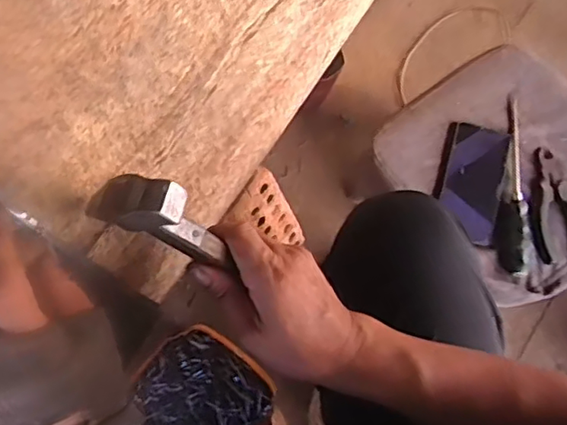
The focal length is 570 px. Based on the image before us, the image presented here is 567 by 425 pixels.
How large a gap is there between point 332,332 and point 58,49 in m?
0.261

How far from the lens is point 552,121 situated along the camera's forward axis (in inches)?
32.48

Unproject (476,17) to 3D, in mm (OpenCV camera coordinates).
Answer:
(341, -351, 1079)

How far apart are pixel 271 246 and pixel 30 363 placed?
0.181 meters

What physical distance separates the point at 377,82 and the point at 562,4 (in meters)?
0.357

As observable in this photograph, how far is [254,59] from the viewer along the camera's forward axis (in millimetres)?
454

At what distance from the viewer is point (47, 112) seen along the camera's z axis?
0.338m

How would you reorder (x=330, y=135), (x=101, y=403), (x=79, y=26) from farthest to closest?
1. (x=330, y=135)
2. (x=79, y=26)
3. (x=101, y=403)

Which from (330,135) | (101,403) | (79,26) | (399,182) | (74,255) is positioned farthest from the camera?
(330,135)

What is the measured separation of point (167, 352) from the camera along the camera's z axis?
20.34 inches

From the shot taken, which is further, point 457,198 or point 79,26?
point 457,198

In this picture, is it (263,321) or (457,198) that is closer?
(263,321)

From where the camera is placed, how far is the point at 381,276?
56.5 centimetres

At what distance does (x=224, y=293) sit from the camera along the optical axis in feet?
1.291

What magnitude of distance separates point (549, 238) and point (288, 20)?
1.595 feet

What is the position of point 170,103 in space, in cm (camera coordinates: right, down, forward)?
(-8.1, -7.8, 40.1)

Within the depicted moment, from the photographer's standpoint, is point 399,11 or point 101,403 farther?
point 399,11

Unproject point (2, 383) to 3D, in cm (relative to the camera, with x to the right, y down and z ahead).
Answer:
(-14.1, 8.6, 27.1)

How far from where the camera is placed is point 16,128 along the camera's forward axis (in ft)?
1.074

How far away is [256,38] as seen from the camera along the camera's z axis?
0.449m

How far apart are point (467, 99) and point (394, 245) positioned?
0.355m

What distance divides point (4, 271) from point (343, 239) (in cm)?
38.3

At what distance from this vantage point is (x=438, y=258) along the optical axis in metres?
0.550
